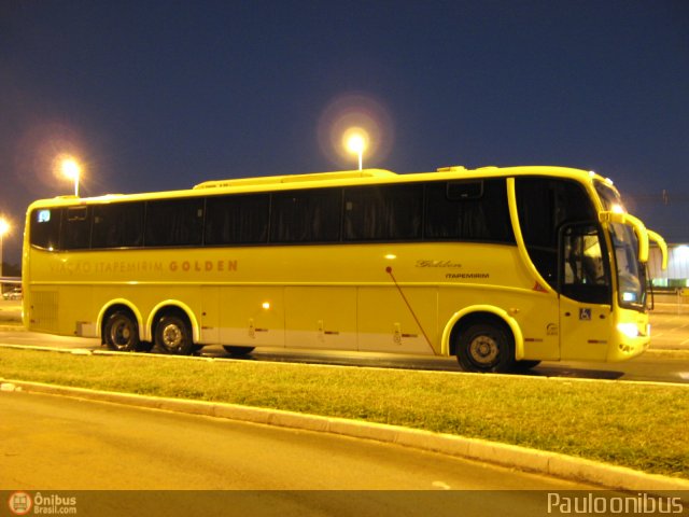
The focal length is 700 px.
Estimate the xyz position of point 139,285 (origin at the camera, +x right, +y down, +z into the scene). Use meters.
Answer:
(-4.81, 0.64, 16.41)

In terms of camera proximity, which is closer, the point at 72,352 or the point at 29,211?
the point at 72,352

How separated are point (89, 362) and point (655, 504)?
35.4 ft

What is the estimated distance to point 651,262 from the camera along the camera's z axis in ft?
211

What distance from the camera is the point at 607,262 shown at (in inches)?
452

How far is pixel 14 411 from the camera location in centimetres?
912

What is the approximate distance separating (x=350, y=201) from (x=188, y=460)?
816 centimetres

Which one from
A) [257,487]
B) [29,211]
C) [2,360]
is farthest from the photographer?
[29,211]

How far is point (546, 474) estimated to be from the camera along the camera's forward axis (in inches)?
242

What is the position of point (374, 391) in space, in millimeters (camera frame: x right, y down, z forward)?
(400, 1795, 9445)

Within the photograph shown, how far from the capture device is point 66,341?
21.4 meters

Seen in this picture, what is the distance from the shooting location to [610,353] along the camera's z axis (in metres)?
11.3

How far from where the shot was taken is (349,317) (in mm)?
13719

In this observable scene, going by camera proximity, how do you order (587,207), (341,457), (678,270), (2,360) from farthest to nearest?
1. (678,270)
2. (2,360)
3. (587,207)
4. (341,457)

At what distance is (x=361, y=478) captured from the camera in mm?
6008

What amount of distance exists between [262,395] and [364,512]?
4.51m

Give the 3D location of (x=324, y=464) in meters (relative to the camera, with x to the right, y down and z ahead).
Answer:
(-0.18, 1.91, 6.49)

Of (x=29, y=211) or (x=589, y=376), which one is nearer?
(x=589, y=376)

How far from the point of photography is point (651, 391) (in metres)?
9.03

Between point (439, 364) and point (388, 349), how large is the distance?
1913mm

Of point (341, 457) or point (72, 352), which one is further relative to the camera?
point (72, 352)

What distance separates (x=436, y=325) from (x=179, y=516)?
27.5 feet

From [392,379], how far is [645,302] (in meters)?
5.04
